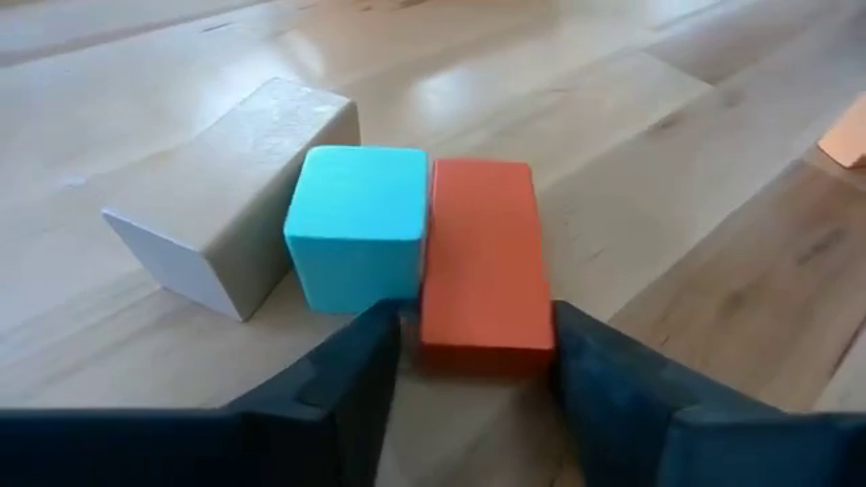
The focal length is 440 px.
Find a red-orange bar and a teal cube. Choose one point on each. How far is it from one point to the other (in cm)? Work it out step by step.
Red-orange bar: at (537, 344), depth ≈ 9.0 cm
Teal cube: at (360, 226), depth ≈ 8.6 cm
Difference in the image plane ≈ 4.3 cm
Depth difference = 9.0 - 8.6 = 0.4 cm
Straight-line distance = √(difference in the image plane² + depth difference²) = √(4.3² + 0.4²) = 4.3 cm
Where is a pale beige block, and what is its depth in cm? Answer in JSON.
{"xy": [232, 190], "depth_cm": 9.0}
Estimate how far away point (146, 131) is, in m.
0.145
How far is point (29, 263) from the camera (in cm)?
11.2
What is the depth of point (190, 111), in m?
0.152
